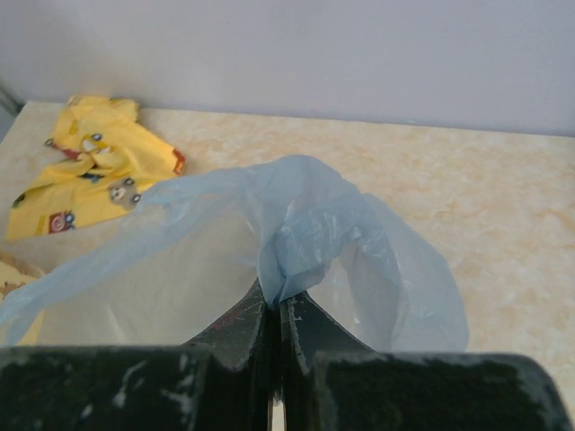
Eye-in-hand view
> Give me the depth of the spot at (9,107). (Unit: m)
Maybe 0.852 m.
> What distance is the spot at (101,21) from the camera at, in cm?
I'd estimate 63.3 cm.
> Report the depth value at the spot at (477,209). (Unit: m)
Maybe 0.610 m.
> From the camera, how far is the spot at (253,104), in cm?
Estimated at 73.7 cm.
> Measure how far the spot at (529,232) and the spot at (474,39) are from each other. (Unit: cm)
Around 29.4 cm.
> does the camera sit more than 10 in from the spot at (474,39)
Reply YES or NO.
YES
